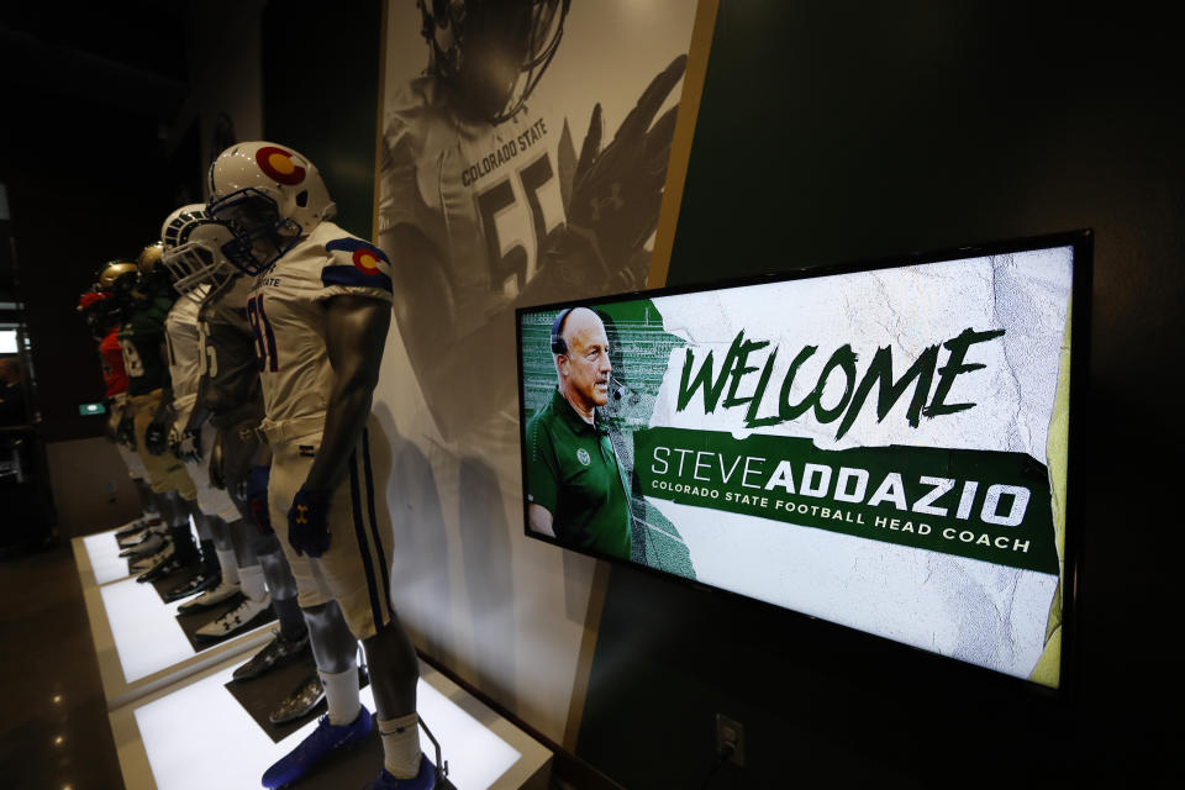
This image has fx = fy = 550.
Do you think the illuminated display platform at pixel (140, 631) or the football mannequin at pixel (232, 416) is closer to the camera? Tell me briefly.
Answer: Closer: the football mannequin
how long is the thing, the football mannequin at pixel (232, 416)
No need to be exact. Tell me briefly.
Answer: I make the football mannequin at pixel (232, 416) about 1.7 m.
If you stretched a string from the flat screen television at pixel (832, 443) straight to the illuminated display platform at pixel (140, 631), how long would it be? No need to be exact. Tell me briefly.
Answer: Around 2.8 m, point to point.
